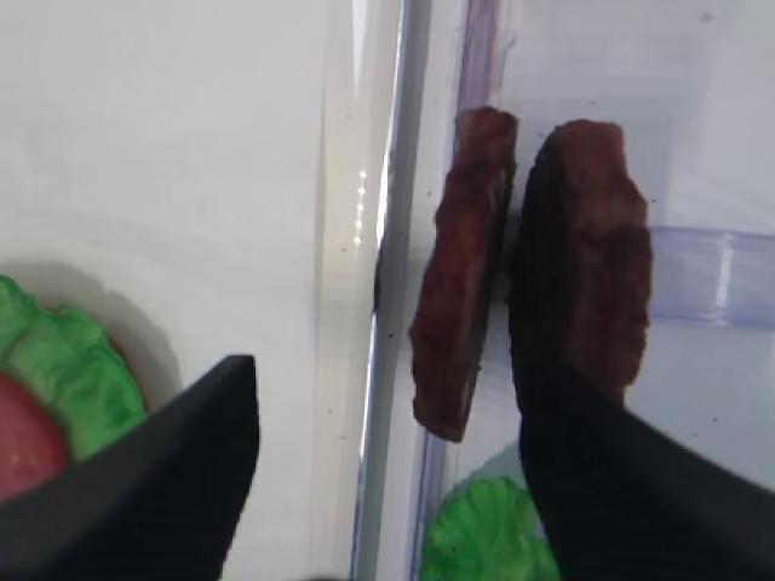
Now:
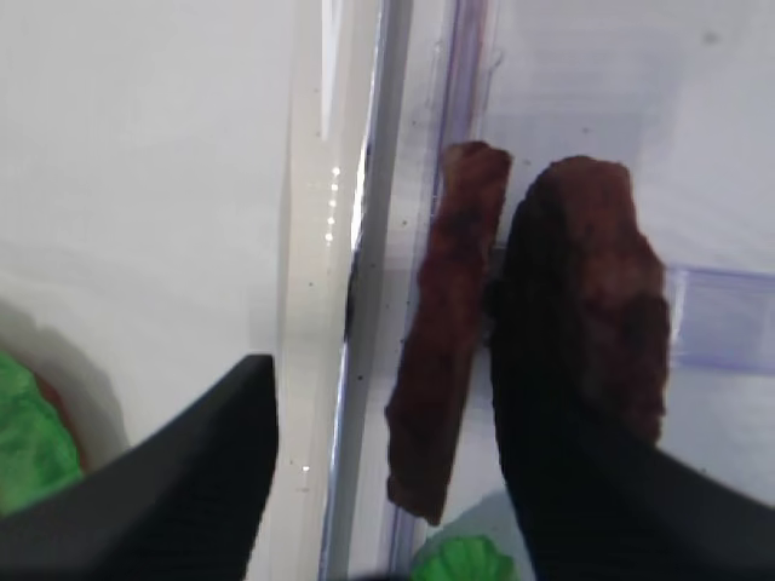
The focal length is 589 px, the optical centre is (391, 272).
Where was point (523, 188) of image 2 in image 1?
[534, 154]
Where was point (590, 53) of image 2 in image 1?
[596, 32]
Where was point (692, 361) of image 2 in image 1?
[699, 317]
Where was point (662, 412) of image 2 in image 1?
[647, 325]
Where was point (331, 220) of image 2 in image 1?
[361, 190]
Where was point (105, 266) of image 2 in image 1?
[164, 236]
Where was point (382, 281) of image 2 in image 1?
[408, 246]
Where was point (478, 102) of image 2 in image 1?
[494, 79]
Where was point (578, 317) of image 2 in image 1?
[572, 247]
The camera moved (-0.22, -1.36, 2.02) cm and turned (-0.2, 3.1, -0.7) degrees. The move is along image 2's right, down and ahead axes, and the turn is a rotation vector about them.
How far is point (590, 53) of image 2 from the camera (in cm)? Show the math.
Match in image 1: (596, 32)
Lens distortion: small
Without the rotation = (596, 32) rotated by (0.2, -3.1, 0.7) degrees = (564, 36)
Disparity in x = 564 - 590 = -26 px
Pixels from centre = 564 - 391 = 173 px
Depth = (focal length * move right - pixels from centre * move ahead) / disparity = (589 * (-0.22) - 173 * 2.02) / (-26) = (-129.58 - 349.46) / (-26) = -479.04 / (-26) = 18.4 cm
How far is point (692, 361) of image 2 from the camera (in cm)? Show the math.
Match in image 1: (699, 317)
Lens distortion: small
Without the rotation = (699, 317) rotated by (0.2, -3.1, 0.7) degrees = (659, 317)
Disparity in y = 317 - 361 = -44 px
Pixels from centre = 317 - 272 = 45 px
Depth = (focal length * move down - pixels from centre * move ahead) / disparity = (589 * (-1.36) - 45 * 2.02) / (-44) = (-801.04 - 90.9) / (-44) = -891.94 / (-44) = 20.3 cm
